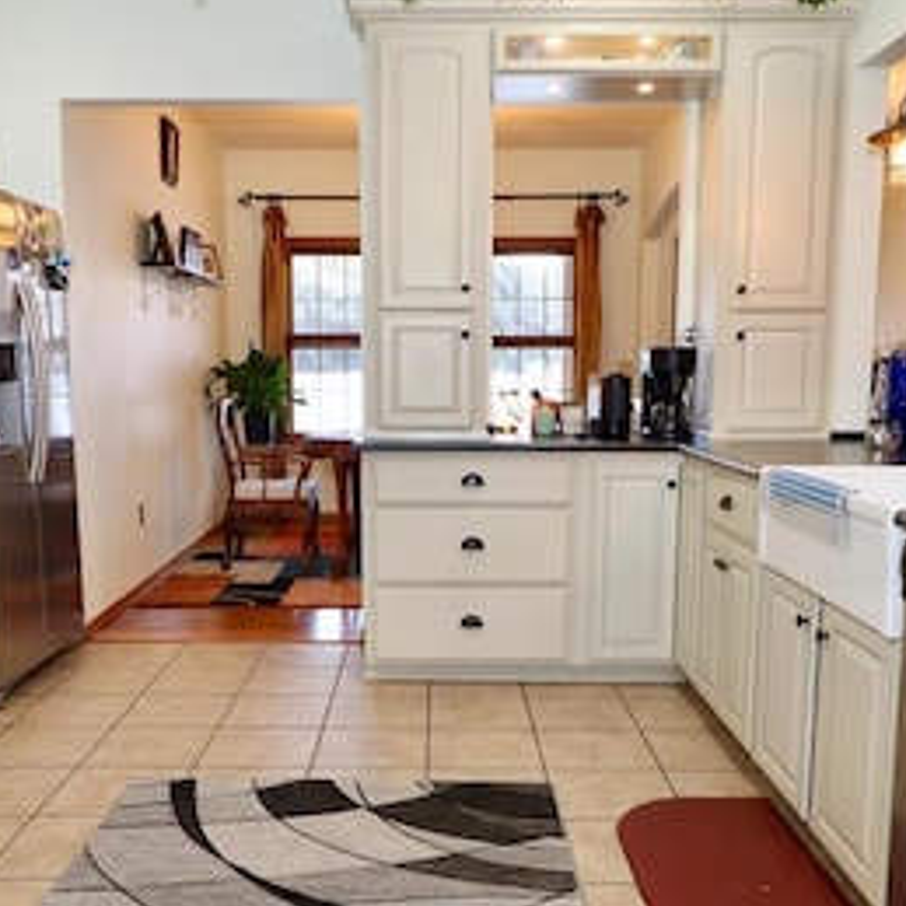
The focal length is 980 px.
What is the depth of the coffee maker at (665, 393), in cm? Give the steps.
Edges: (671, 344), (662, 440)
Real size ≈ 38.4 cm
Apparent size = √((671 − 662)² + (440 − 344)²) = 96 px
Depth = focal length × real size ÷ apparent size = 980 × 38.4 ÷ 96 = 392.0 cm
